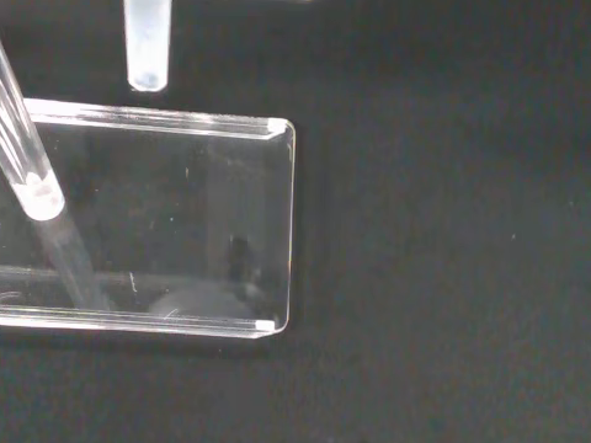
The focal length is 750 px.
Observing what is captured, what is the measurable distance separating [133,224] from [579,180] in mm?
192

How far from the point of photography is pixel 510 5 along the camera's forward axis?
374 mm

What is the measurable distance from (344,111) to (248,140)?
46mm

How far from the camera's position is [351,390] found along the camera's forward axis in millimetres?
284

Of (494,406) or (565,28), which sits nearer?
(494,406)

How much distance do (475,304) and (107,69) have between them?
189 mm

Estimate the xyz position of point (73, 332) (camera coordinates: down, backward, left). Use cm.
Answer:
(4.2, -28.3, 8.4)

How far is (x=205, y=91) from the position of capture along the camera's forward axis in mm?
336

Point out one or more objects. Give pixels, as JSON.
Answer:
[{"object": "clear stand", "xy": [120, 230]}]

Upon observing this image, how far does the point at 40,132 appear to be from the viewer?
31.8cm

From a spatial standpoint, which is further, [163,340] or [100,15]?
[100,15]

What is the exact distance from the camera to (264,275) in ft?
0.982

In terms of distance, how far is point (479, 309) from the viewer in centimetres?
30.3

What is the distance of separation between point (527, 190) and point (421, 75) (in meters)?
0.071

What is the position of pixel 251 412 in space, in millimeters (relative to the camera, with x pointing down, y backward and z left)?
(71, -276, 16)

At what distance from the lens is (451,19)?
367 mm

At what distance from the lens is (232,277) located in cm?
29.7

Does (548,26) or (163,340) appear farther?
(548,26)
